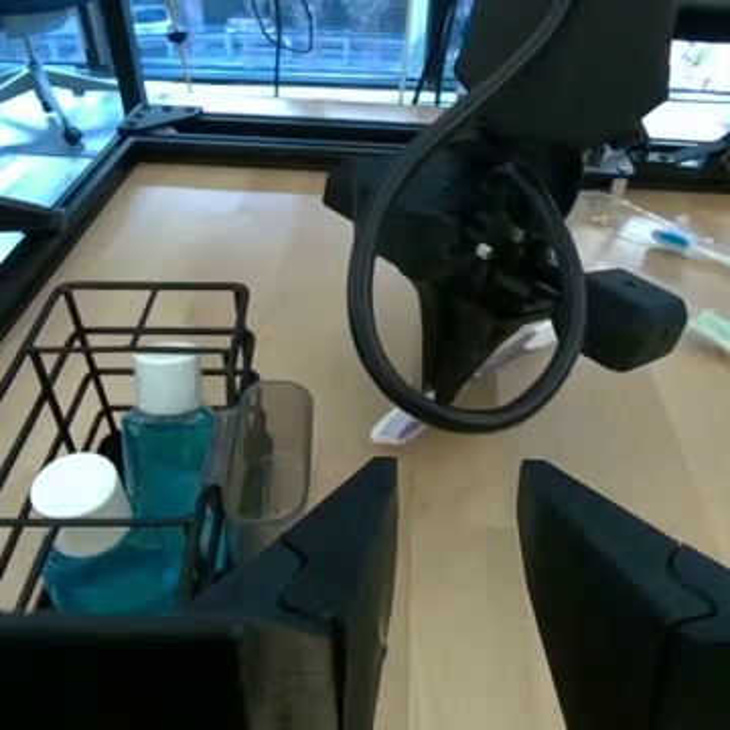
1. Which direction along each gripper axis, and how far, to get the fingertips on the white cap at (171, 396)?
8.8 centimeters to the left, then 3.0 centimeters down, then 11.3 centimeters forward.
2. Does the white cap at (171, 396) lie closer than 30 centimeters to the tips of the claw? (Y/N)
Y.
